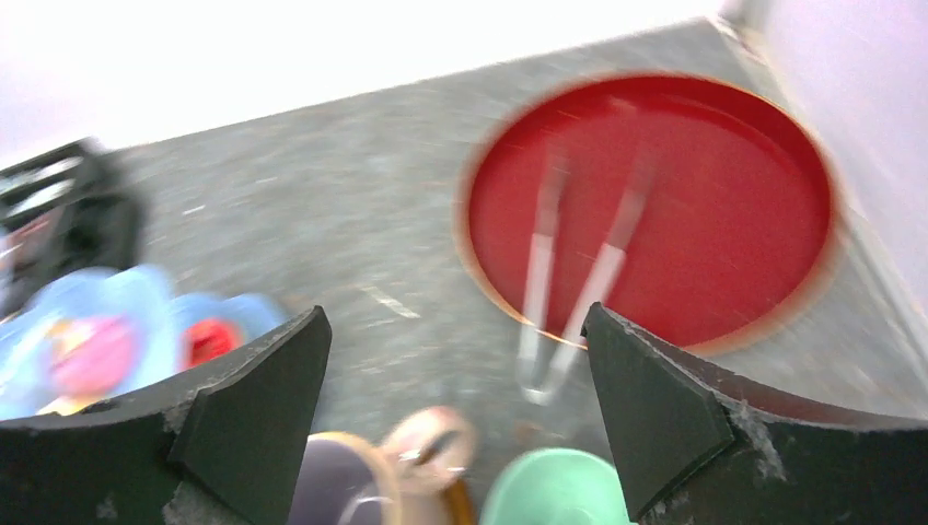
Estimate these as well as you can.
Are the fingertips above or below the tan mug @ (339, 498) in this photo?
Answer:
above
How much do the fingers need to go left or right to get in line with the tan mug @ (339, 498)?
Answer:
7.0 cm to the left
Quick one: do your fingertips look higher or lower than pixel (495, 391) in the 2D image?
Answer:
higher
